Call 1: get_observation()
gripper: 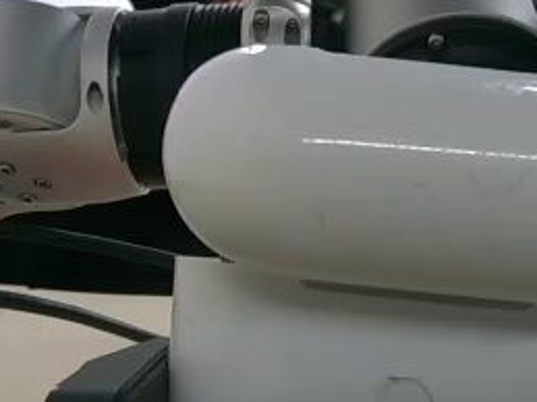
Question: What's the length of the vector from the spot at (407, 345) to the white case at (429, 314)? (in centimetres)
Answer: ~0.4 centimetres.

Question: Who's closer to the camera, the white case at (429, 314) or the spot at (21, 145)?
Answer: The white case at (429, 314).

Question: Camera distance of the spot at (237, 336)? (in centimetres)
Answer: ~8.6 centimetres.

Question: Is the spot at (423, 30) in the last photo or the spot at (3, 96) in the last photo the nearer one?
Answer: The spot at (423, 30) in the last photo.

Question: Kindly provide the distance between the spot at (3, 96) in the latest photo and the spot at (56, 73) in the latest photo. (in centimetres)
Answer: ~1.8 centimetres.

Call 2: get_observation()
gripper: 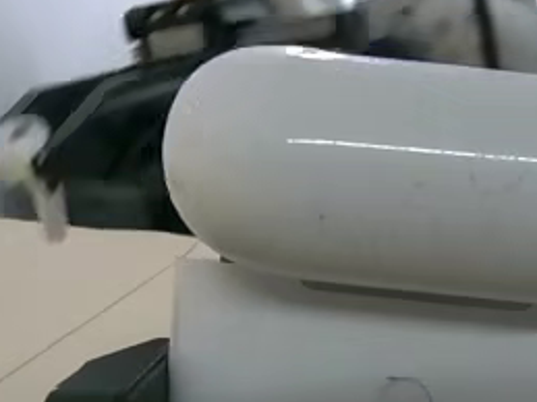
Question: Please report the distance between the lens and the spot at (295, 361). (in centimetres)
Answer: ~8.4 centimetres.

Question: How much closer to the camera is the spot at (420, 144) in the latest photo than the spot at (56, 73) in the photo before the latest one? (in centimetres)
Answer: 19.3 centimetres.

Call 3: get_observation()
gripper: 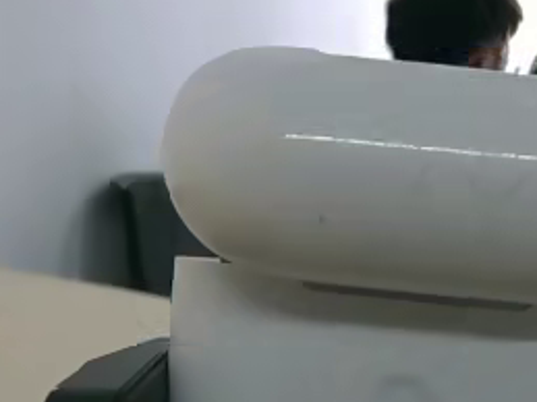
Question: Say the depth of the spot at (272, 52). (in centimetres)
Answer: ~8.5 centimetres.

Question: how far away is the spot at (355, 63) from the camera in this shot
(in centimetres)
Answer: ~8.4 centimetres.

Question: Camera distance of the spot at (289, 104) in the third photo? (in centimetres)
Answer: ~7.9 centimetres.

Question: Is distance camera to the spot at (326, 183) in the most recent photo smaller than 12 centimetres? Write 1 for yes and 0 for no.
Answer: 1

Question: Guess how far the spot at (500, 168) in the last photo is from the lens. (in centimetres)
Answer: ~7.5 centimetres.

